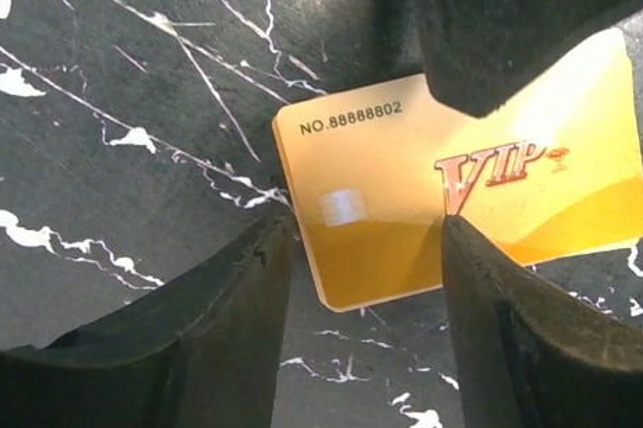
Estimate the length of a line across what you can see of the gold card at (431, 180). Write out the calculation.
Actual size ≈ 8.7 cm
Opposite edges: (295, 212), (637, 133)
Size in the image = sqrt((637 - 295)^2 + (212 - 133)^2) = 351 px
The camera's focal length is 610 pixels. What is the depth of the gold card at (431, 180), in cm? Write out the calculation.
Depth = focal length * actual size / size in the image = 610 * 8.7 / 351 = 15.1 cm
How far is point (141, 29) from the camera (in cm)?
15.3
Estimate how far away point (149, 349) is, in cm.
6.9
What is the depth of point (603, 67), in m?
0.145
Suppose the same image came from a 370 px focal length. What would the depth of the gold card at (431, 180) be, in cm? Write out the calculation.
Depth = focal length * actual size / size in the image = 370 * 8.7 / 351 = 9.2 cm
